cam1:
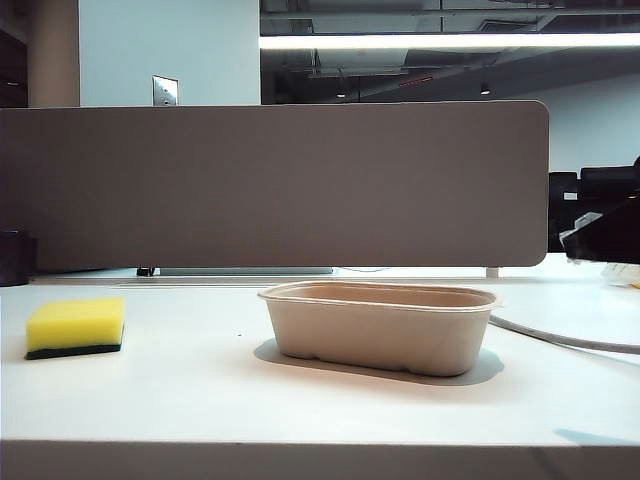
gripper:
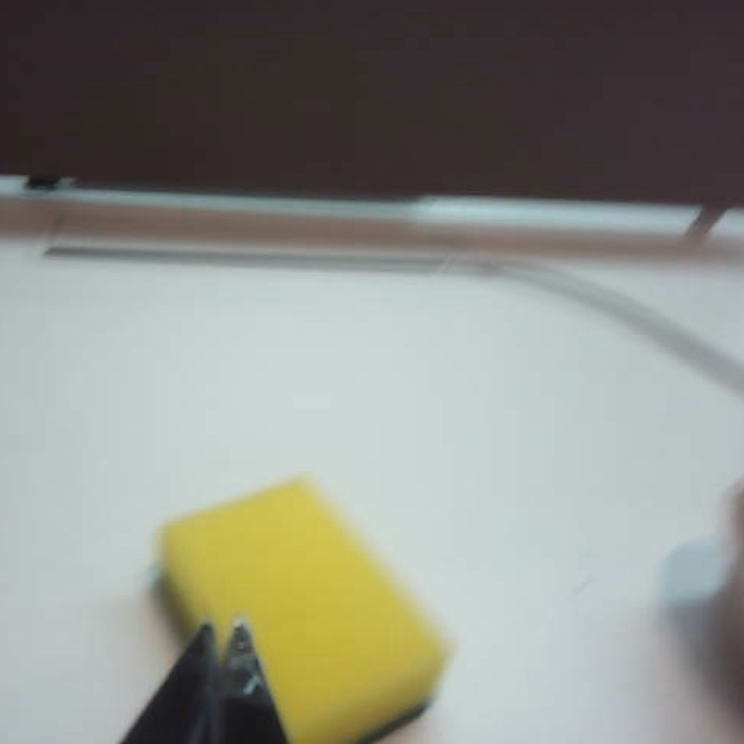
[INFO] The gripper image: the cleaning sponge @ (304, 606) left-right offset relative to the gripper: 0.5 inches to the right
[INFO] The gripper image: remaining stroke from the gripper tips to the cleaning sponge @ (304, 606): 4.6 inches
